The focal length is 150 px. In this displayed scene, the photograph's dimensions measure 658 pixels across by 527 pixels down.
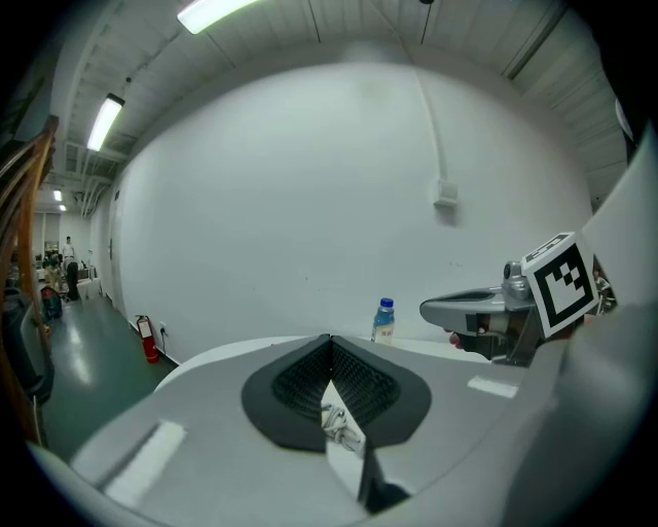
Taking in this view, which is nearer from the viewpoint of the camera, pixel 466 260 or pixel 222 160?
pixel 466 260

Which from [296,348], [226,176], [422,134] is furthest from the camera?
[226,176]

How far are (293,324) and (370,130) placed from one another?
0.936 metres

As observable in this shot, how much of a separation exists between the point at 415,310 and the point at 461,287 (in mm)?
229

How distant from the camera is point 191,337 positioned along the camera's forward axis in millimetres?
792

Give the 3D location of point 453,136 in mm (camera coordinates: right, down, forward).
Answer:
(591, -590, 496)

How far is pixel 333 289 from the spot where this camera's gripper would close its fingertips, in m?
0.517

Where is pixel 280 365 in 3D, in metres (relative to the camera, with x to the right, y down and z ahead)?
(-0.024, 0.051, 0.065)

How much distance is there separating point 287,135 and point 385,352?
2.896ft

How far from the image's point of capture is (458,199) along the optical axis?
0.524m

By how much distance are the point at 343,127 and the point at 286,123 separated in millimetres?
298

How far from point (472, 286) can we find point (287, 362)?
2.636 ft

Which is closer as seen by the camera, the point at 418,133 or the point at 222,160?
the point at 418,133

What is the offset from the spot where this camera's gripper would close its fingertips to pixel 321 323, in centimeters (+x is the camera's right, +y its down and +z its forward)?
(-4.3, 21.7, 52.7)

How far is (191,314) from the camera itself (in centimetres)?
77.6

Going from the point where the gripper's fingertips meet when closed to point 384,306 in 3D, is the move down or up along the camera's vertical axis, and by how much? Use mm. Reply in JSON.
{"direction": "down", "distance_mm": 92}

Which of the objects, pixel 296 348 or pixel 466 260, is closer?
pixel 296 348

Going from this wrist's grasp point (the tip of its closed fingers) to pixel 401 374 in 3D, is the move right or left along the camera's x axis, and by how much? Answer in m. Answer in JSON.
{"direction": "right", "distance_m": 0.024}

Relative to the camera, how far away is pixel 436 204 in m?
0.539

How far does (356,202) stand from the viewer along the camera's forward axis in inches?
23.19

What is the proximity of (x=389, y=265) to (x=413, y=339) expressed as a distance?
34.8 cm

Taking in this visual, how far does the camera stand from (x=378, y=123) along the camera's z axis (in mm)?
547

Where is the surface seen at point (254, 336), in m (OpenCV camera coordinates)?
(-0.378, 0.381, 0.695)

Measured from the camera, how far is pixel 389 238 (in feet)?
1.900

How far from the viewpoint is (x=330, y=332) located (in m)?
0.631

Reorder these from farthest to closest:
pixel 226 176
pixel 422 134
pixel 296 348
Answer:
pixel 226 176
pixel 422 134
pixel 296 348

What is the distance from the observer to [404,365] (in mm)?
64
